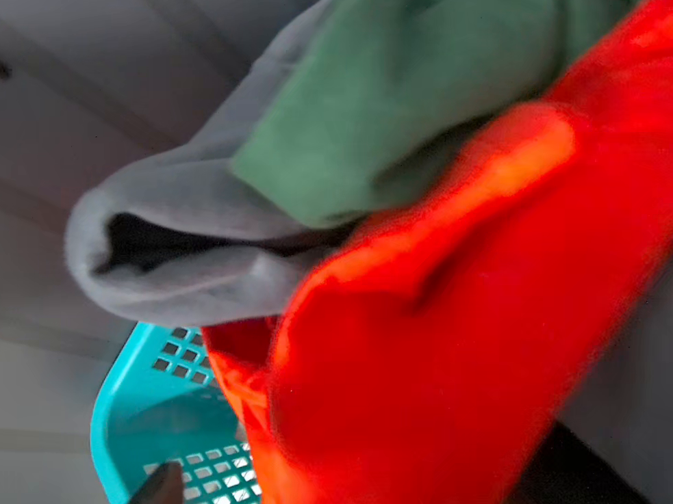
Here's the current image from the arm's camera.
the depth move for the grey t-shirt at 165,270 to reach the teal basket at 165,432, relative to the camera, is farther
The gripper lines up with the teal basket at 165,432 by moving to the left.
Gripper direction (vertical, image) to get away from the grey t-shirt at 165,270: down.
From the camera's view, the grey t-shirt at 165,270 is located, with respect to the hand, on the left.
